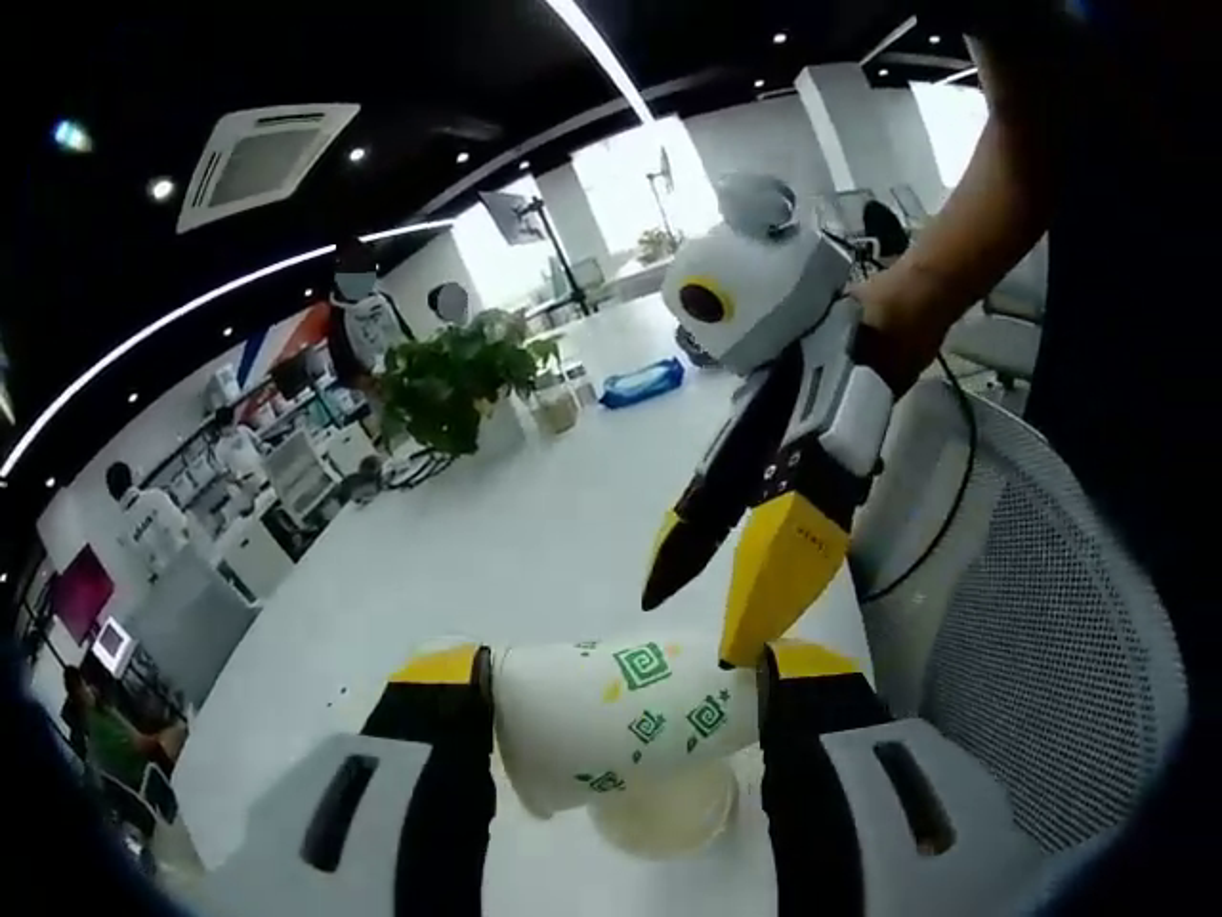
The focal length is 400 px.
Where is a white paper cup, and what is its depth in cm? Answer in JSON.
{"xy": [611, 717], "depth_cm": 9.5}
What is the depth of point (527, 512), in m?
0.59
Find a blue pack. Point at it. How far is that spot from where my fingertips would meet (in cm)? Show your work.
Where the fingertips would meet: at (612, 612), depth ≈ 12.4 cm
Blue pack: at (636, 383), depth ≈ 79.1 cm
Forward = object depth - fingertip depth = 79.1 - 12.4 = 66.7 cm
Right of the fingertips ≈ 3.5 cm
Down from the fingertips ≈ -19.6 cm
Distance = √(forward² + right² + down²) = √(66.7² + 3.5² + (-19.6)²) = 69.6 cm
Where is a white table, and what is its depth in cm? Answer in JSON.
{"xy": [516, 554], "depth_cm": 51.5}
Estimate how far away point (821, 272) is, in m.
0.14
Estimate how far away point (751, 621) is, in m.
0.10
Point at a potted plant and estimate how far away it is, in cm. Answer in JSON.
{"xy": [443, 383], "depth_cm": 65.9}
